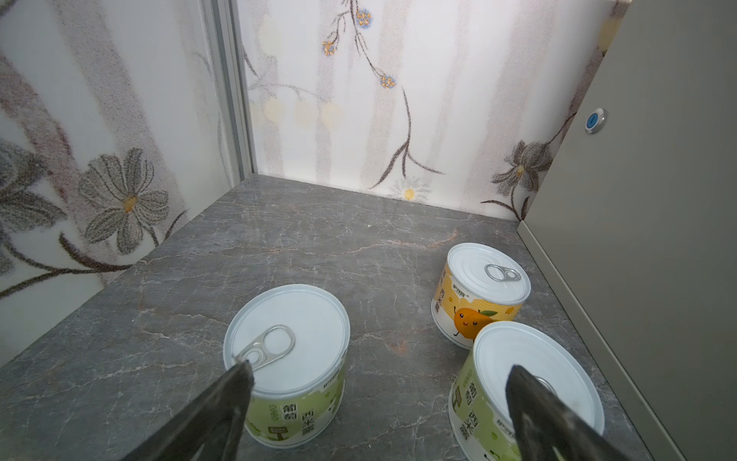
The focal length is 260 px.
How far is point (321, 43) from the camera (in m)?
0.394
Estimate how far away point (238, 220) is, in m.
0.351
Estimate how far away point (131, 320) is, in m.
0.220
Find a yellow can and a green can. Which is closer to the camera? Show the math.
Yellow can: pixel (484, 289), depth ≈ 21.9 cm
Green can: pixel (298, 386), depth ≈ 13.9 cm
Compare the depths: 13.9 < 21.9
Closer to the camera: green can
